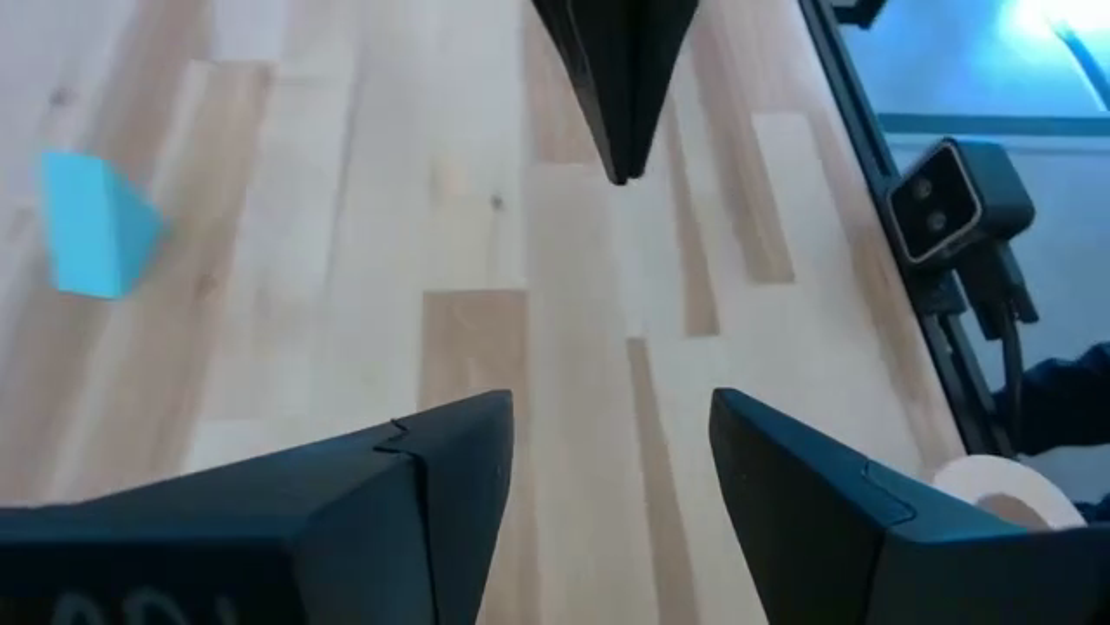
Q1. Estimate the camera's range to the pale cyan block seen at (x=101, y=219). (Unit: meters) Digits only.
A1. 0.230

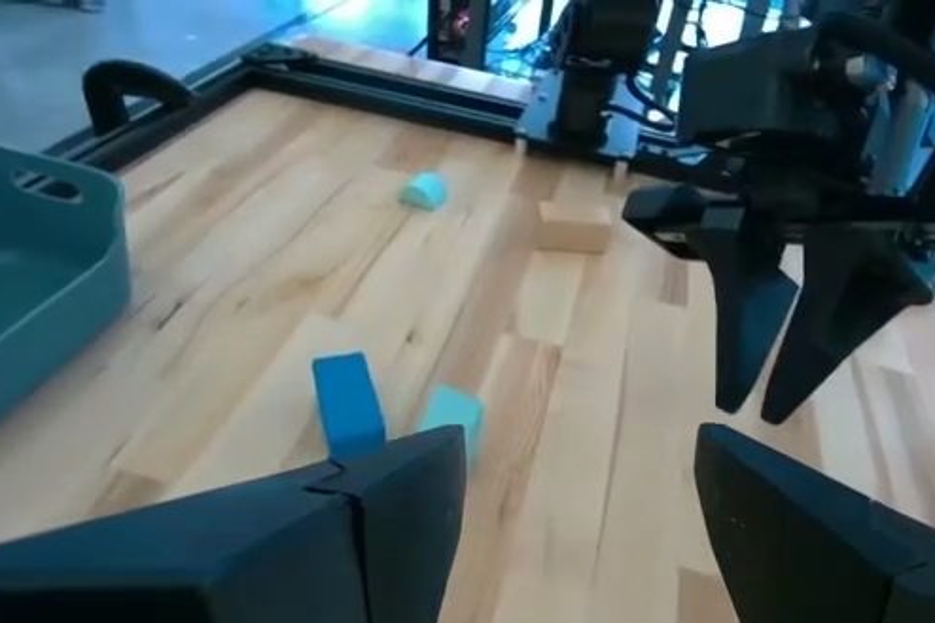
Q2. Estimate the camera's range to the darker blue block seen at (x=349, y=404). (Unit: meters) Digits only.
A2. 0.331

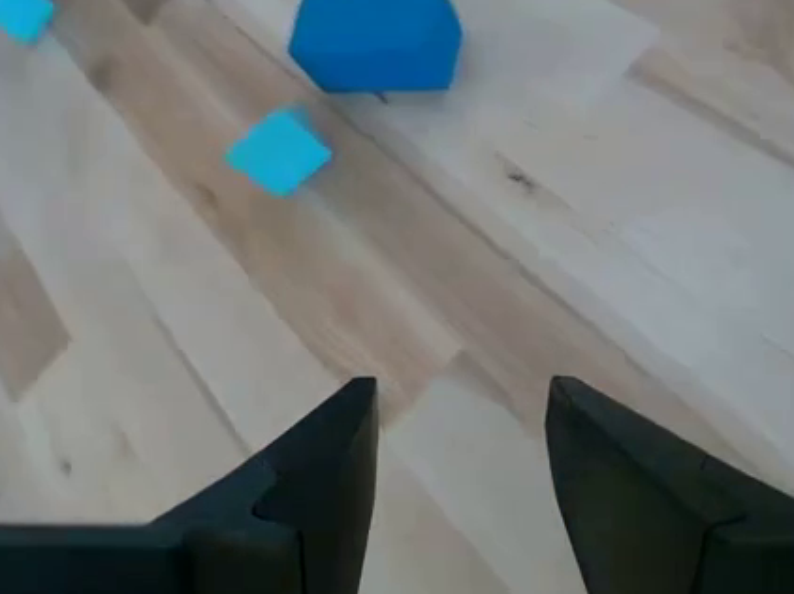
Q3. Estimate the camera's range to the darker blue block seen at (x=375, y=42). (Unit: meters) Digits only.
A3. 0.232

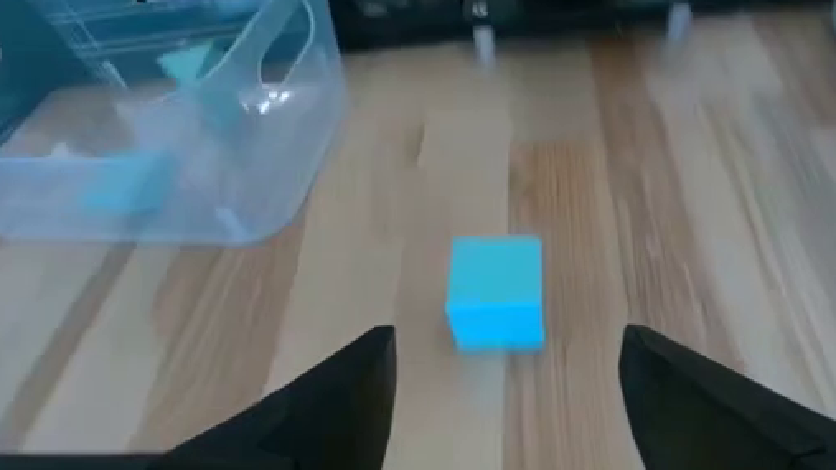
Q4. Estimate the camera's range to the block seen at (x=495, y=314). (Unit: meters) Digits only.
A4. 0.176

